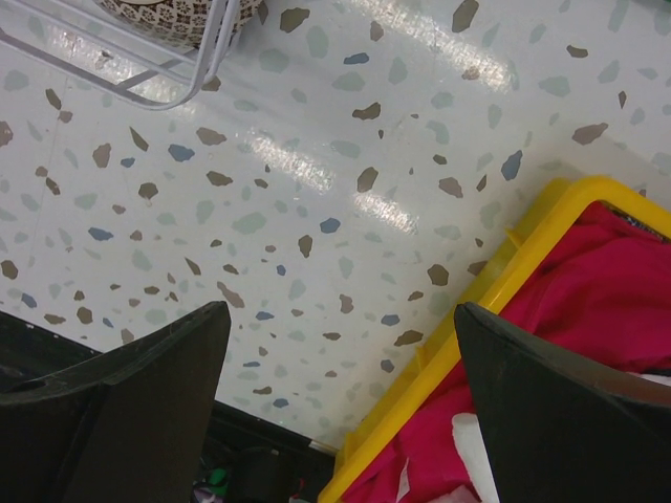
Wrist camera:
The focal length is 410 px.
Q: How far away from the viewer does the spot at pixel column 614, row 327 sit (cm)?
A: 26.5 centimeters
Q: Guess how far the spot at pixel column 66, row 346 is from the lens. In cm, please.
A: 38.5 centimeters
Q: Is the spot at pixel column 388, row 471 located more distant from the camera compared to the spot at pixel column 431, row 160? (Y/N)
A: Y
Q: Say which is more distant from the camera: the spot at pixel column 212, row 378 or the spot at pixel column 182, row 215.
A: the spot at pixel column 182, row 215
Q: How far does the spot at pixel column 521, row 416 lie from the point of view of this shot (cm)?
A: 9.3 centimeters
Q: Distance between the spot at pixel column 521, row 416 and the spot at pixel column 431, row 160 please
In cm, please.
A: 22.7 centimeters
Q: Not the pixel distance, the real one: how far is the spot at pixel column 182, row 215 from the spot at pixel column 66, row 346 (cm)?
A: 19.1 centimeters
